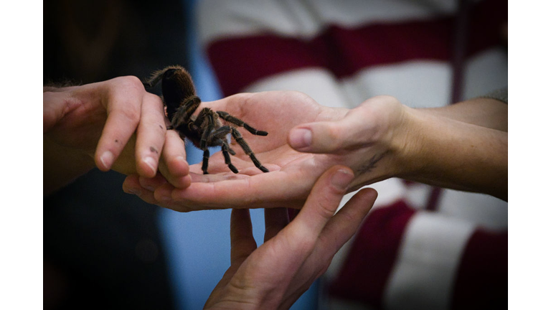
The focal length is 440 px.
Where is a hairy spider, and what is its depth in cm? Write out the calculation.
Position in the image: (201, 123)
Edges: (153, 72), (267, 171)
Span in the image = sqrt((267 - 153)^2 + (171 - 72)^2) = 151 px
True span ≈ 9.5 cm
Depth = focal length * true span / span in the image = 440 * 9.5 / 151 = 27.7 cm
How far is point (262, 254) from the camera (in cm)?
20.2
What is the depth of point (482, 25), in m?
0.39
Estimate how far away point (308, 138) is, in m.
0.17
